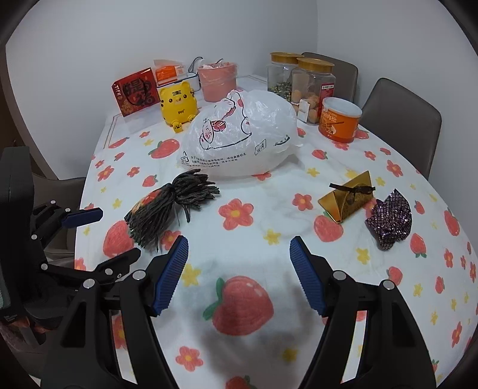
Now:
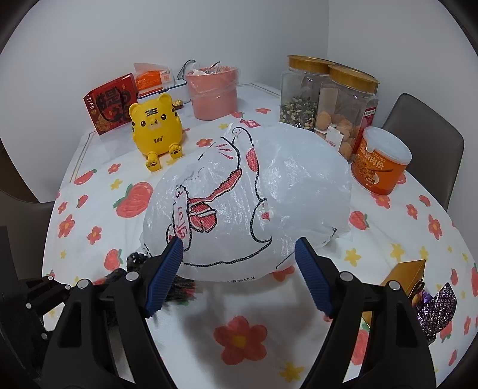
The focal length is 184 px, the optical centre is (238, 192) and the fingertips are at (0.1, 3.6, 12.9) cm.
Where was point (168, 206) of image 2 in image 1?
[200, 128]
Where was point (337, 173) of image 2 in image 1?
[285, 108]
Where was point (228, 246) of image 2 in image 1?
[232, 134]
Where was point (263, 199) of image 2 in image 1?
[246, 116]
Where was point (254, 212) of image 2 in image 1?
[242, 121]
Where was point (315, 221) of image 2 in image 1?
[273, 128]
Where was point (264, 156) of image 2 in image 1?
[245, 100]
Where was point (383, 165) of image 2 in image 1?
[336, 119]
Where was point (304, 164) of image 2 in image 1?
[266, 103]
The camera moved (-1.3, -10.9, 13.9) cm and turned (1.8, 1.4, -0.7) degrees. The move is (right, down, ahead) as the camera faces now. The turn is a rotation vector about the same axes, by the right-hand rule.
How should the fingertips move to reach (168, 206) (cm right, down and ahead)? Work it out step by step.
Same point in image 1: (200, 128)
Lens distortion: too large to triangulate
Depth by eye ≈ 13.9 cm
Right of the camera ≈ -5.6 cm
Down from the camera ≈ 1.2 cm
From the fingertips = (right, down, depth) - fingertips = (-5.6, 1.2, 13.9) - (0.1, 3.6, 12.9) = (-5.7, -2.4, 1.0) cm
Would closing now pinch that exact spot? no
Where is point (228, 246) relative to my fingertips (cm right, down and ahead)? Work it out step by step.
Same point in image 1: (232, 134)
Lens distortion: small
Without the rotation = (232, 134) rotated by (-1.8, -1.4, 0.7) degrees = (228, 140)
Parallax in y = 140 - 246 = -106 px
Pixels from centre = 140 - 192 = -52 px
Depth = (focal length * move down - pixels from centre * move ahead) / parallax = (184 * (-10.9) - (-52) * 13.9) / (-106) = (-2005.6 - (-722.8)) / (-106) = -1282.8 / (-106) = 12.1 cm
Right of the camera ≈ -0.7 cm
Down from the camera ≈ 3.8 cm
From the fingertips = (right, down, depth) - fingertips = (-0.7, 3.8, 12.1) - (0.1, 3.6, 12.9) = (-0.8, 0.2, -0.8) cm
Would closing now pinch that exact spot? yes
